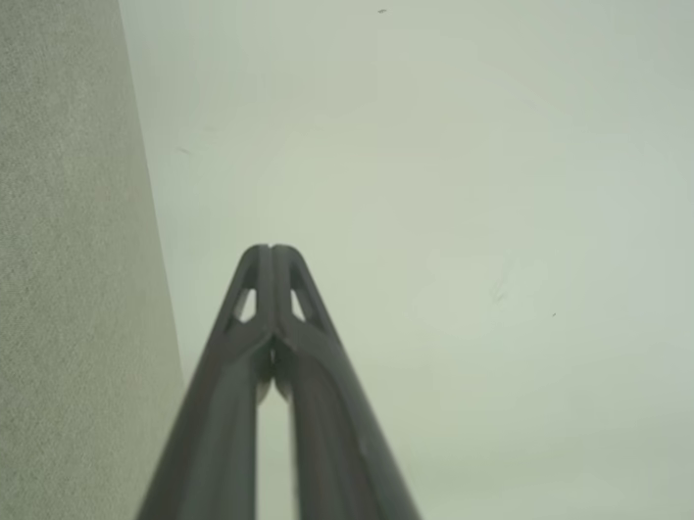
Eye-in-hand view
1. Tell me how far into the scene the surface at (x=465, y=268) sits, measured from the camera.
654 millimeters
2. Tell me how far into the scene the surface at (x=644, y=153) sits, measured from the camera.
584 millimeters
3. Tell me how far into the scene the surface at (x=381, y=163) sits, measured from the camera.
565 millimeters
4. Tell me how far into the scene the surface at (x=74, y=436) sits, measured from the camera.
264 millimeters
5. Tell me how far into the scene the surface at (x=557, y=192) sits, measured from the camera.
603 millimeters
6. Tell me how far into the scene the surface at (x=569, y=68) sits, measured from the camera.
527 millimeters
